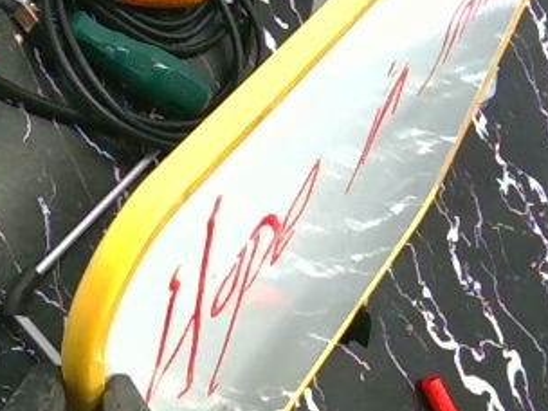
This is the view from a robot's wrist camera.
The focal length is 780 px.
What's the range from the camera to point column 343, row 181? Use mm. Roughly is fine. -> ~237 mm
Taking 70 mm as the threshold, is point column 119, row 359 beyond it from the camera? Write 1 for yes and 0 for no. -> 1
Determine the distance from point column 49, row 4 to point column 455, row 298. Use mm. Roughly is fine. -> ~331 mm
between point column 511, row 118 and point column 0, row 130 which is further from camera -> Point column 511, row 118
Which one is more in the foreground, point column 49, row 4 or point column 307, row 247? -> Point column 307, row 247
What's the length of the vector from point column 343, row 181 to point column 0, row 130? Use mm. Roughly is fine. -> ~212 mm
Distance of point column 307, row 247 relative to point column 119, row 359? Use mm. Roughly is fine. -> ~108 mm
